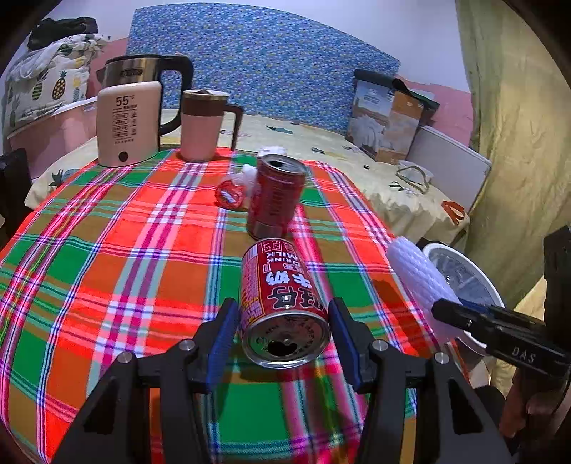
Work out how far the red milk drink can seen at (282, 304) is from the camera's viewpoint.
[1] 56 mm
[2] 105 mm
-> [2]
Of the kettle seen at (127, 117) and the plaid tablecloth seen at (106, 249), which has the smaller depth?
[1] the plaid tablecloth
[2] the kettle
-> [1]
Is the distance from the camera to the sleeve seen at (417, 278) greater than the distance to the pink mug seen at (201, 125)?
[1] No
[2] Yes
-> [1]
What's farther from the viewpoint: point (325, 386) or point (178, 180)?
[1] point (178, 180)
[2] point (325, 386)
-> [1]
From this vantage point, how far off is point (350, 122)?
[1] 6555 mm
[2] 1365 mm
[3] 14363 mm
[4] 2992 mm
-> [2]
